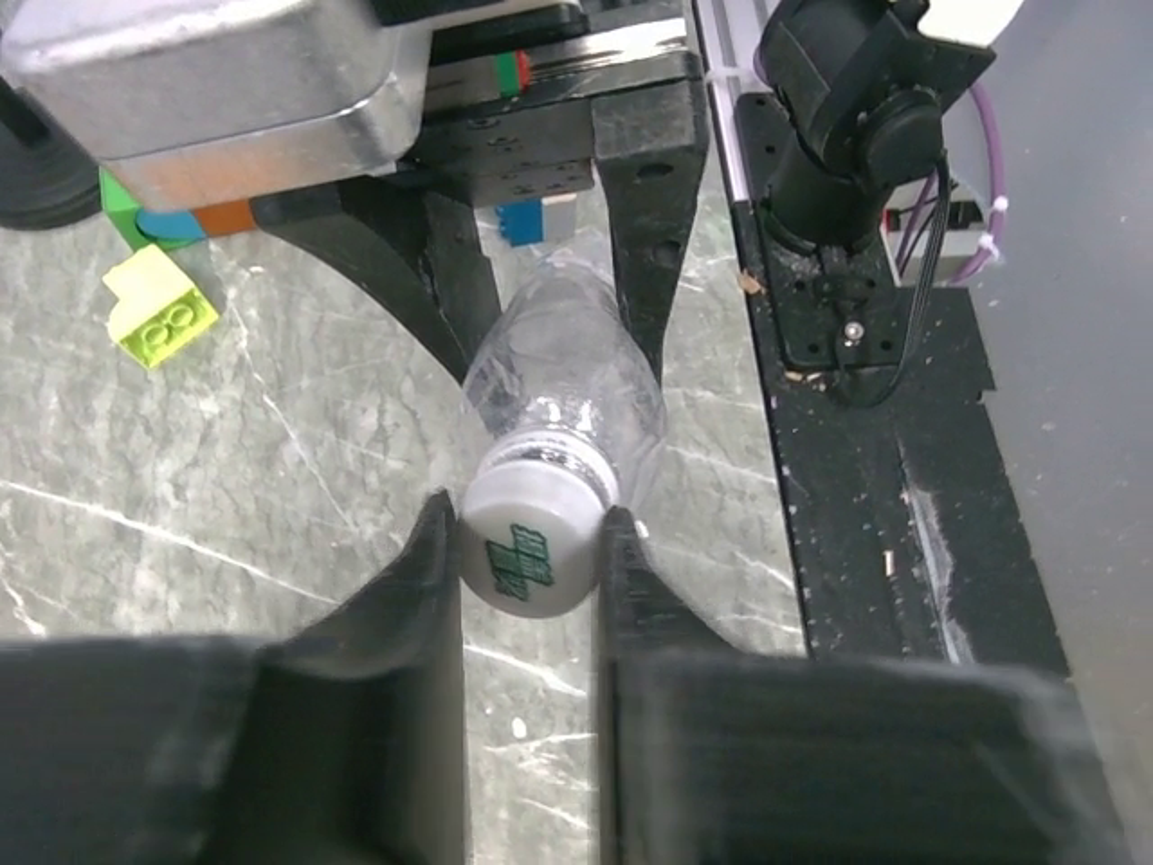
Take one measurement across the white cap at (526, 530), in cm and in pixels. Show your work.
Physical size ≈ 2.6 cm
Edges: (462, 530), (599, 530)
Size in pixels = 599 − 462 = 137 px
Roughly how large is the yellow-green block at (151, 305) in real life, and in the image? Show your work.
Physical size ≈ 4.7 cm
Edges: (110, 336), (188, 278)
Size in pixels = √((188 − 110)² + (336 − 278)²) = 97 px
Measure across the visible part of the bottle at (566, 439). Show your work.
Physical size ≈ 5.1 cm
Edges: (461, 435), (661, 443)
Size in pixels = √((661 − 461)² + (443 − 435)²) = 200 px
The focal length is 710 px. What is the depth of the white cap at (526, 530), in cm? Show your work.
Depth = focal length × physical size / size in pixels = 710 × 2.6 / 137 = 13.5 cm
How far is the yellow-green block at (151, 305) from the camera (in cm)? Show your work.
Depth = focal length × physical size / size in pixels = 710 × 4.7 / 97 = 34.4 cm
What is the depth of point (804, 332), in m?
0.381
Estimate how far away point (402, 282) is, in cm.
16.9
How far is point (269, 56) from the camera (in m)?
0.076
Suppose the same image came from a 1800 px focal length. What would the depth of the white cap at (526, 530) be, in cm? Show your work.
Depth = focal length × physical size / size in pixels = 1800 × 2.6 / 137 = 34.2 cm
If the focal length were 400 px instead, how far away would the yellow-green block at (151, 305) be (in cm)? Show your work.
Depth = focal length × physical size / size in pixels = 400 × 4.7 / 97 = 19.4 cm
